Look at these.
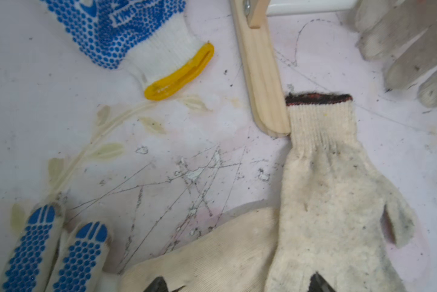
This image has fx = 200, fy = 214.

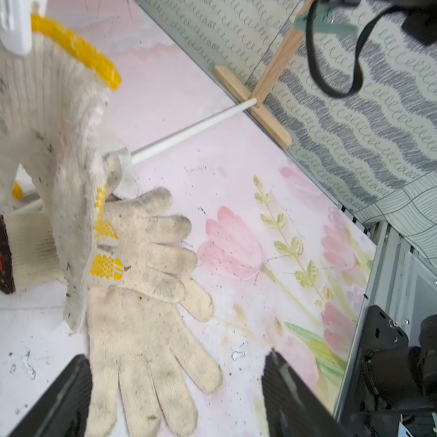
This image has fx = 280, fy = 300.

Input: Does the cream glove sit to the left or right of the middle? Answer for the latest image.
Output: left
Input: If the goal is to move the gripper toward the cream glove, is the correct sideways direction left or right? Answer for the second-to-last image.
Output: right
